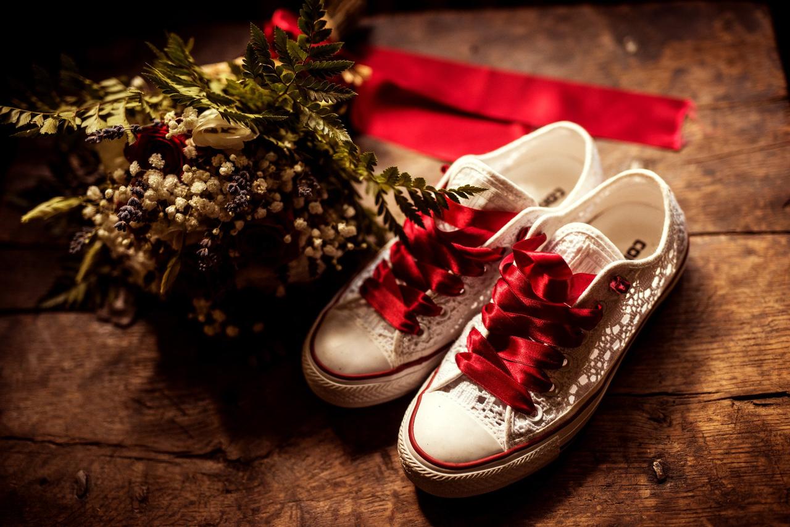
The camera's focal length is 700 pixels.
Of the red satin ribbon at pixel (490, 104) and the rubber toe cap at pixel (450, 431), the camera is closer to the rubber toe cap.
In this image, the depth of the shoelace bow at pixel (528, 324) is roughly 0.45 metres.
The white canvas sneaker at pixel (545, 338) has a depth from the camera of 0.45 metres.
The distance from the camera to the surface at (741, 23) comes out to 0.65 metres.
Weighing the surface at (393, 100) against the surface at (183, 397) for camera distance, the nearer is the surface at (183, 397).
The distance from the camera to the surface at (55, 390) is 0.55 metres.
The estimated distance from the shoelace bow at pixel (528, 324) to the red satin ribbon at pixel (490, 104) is 0.27 metres.
